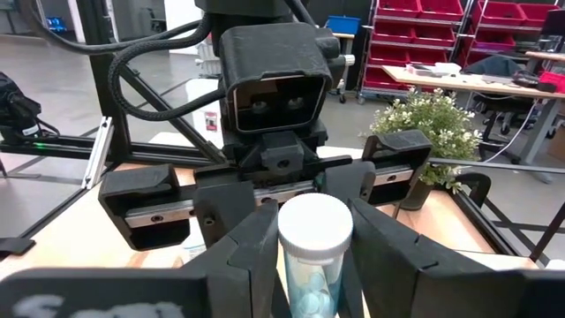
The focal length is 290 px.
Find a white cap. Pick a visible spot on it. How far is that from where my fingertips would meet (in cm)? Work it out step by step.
Where the fingertips would meet: at (311, 208), depth ≈ 10.9 cm
White cap: at (314, 215), depth ≈ 10.2 cm
Ahead = object depth - fingertip depth = 10.2 - 10.9 = -0.7 cm
Right of the fingertips ≈ 0.0 cm
Down from the fingertips ≈ 0.1 cm
Straight-line distance = √(ahead² + right² + down²) = √((-0.7)² + 0.0² + 0.1²) = 0.7 cm
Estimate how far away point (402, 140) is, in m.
0.169
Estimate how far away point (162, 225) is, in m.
0.167
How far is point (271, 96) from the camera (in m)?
0.137
